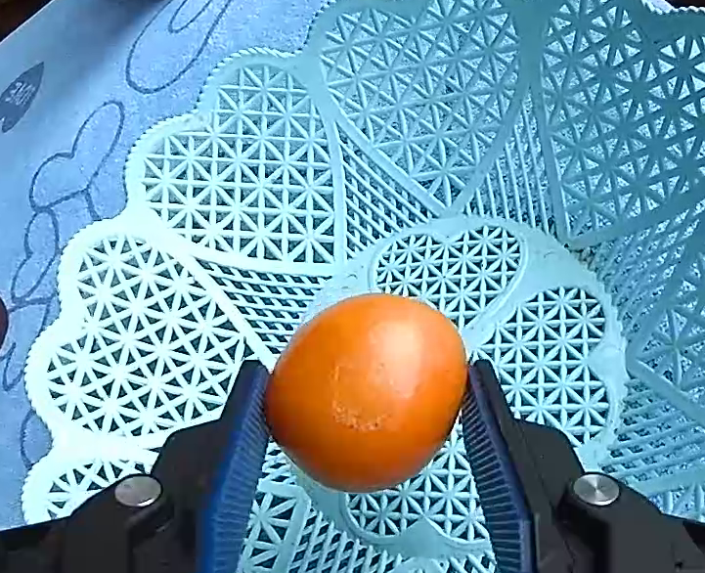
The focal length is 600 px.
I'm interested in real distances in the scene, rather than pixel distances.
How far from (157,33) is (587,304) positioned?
0.980 ft

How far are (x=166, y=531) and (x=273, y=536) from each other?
0.089 metres

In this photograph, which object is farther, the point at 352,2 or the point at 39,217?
the point at 39,217

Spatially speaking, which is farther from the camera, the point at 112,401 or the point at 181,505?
the point at 112,401

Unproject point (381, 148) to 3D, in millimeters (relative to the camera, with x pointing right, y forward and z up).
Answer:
(10, 193, 45)

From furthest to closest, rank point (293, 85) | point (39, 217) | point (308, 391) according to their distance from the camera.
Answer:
point (39, 217) → point (293, 85) → point (308, 391)

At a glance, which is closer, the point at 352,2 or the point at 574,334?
the point at 574,334

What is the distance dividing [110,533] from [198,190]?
14.1 centimetres

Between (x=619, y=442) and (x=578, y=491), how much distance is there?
70 mm

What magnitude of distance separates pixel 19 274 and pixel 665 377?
29.2 cm

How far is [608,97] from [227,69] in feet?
0.390

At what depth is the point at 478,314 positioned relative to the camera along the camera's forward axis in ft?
0.547

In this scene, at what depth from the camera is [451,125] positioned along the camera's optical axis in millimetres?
184

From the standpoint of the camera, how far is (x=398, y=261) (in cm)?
18.8

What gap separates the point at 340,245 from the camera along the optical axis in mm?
197

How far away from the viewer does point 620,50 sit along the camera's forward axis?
14.1 cm

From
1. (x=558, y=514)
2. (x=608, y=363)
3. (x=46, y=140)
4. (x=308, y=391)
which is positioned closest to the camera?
(x=558, y=514)

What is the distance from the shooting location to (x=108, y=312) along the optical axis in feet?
0.582

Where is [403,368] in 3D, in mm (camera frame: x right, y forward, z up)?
(9, 106, -15)

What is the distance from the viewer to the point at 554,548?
7.1cm

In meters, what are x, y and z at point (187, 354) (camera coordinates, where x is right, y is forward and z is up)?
(-0.052, 0.185, -0.022)

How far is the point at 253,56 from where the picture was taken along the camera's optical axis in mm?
184

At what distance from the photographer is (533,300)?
0.532 ft
